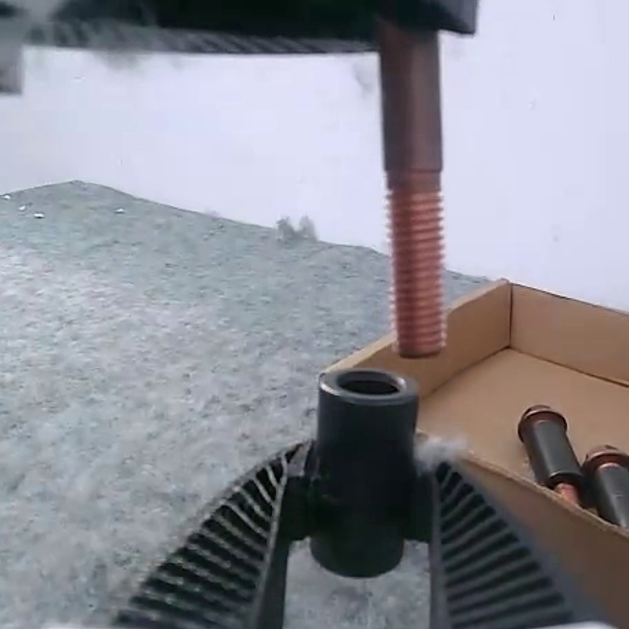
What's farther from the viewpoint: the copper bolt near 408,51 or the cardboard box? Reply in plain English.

The cardboard box is further.

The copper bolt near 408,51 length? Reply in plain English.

0.049 m, roughly.

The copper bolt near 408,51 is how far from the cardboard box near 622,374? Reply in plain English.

Around 0.261 m.

